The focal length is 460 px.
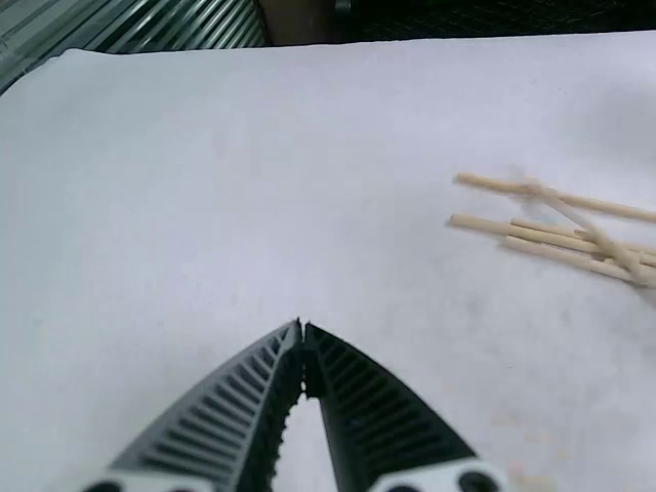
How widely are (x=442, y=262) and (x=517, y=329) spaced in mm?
54

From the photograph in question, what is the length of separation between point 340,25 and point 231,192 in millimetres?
614

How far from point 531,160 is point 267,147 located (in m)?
0.192

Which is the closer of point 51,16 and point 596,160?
point 596,160

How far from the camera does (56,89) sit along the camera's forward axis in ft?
1.624

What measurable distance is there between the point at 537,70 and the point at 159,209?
0.311 metres

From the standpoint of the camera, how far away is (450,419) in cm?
20.9

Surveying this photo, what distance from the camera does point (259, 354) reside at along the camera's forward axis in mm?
119

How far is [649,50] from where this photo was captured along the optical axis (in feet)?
1.181

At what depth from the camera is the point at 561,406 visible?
0.204 m

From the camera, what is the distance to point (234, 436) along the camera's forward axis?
90mm

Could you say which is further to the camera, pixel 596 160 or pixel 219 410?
pixel 596 160

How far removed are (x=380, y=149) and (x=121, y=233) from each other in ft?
0.638

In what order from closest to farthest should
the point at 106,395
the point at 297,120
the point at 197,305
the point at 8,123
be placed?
1. the point at 106,395
2. the point at 197,305
3. the point at 297,120
4. the point at 8,123

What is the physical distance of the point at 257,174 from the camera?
34.4 centimetres

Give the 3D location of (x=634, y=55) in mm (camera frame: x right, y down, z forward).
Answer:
(238, -149, 359)

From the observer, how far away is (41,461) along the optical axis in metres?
0.228

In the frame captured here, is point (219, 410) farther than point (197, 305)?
No

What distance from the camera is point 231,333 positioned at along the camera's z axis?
25.8 centimetres

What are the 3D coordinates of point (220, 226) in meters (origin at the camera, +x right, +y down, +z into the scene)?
(-0.073, -0.014, 0.315)

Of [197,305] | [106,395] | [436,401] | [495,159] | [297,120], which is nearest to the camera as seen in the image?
[436,401]

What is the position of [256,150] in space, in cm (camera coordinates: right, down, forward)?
(-5.6, -7.6, 36.4)

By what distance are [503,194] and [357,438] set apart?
0.773ft
